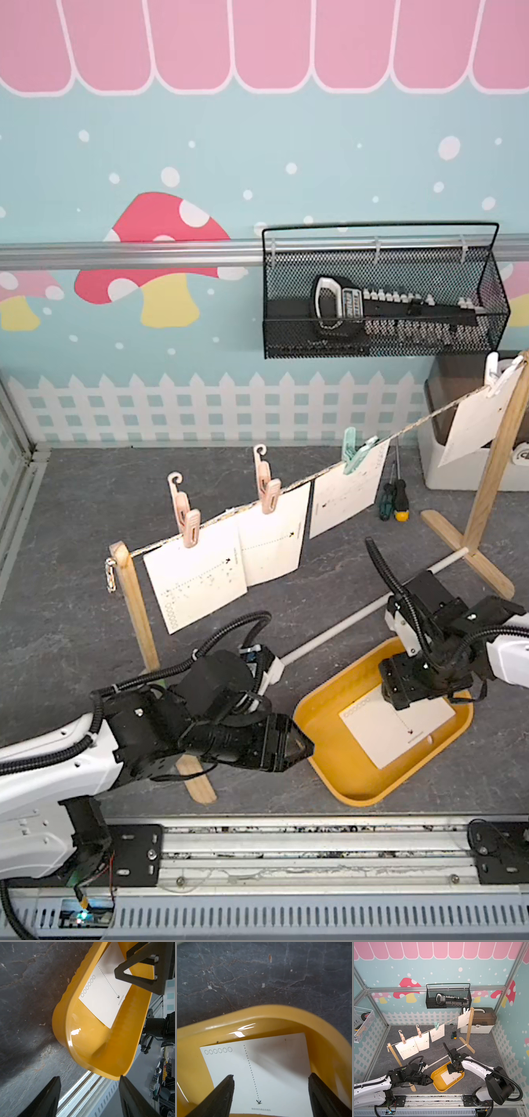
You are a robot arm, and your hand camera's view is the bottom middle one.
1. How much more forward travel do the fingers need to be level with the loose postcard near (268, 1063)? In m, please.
0.028 metres
